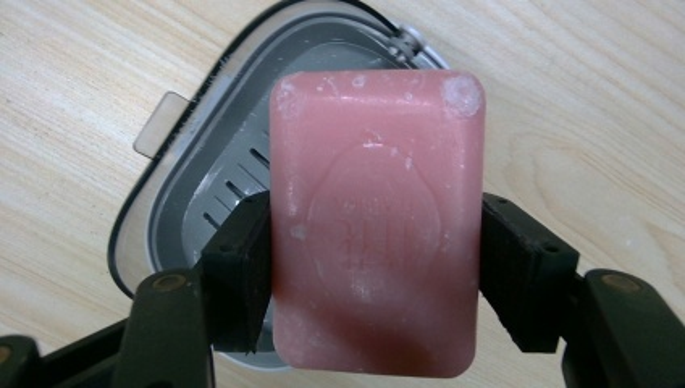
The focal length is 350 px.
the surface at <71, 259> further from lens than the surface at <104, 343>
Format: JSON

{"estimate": true}

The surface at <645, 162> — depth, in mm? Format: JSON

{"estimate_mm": 163}

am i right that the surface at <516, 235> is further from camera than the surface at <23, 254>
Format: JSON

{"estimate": false}

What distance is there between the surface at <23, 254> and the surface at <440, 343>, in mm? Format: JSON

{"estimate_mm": 201}

